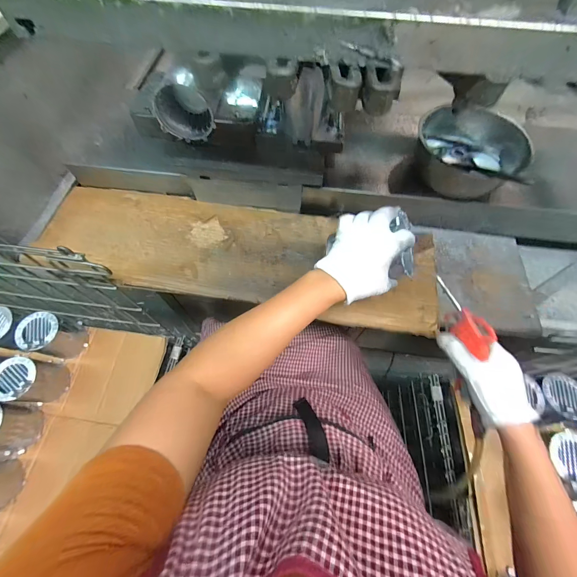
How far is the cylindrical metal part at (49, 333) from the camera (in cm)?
68.7
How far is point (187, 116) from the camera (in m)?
0.453
